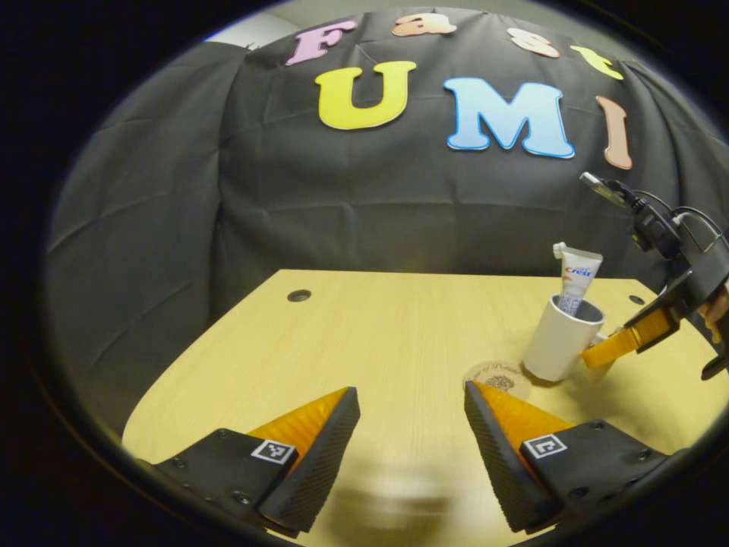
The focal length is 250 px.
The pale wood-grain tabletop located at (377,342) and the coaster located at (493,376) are 21 cm apart.
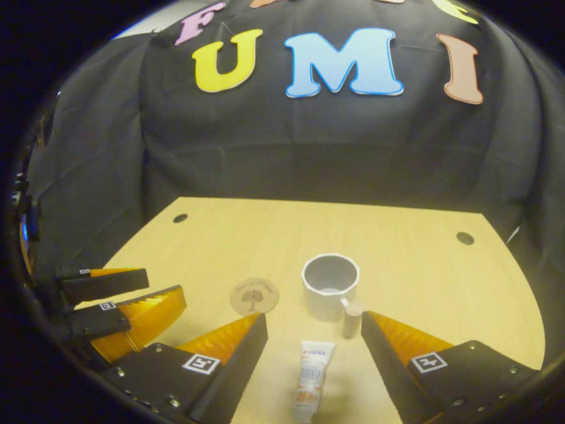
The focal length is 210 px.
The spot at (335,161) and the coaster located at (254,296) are 48 cm apart.
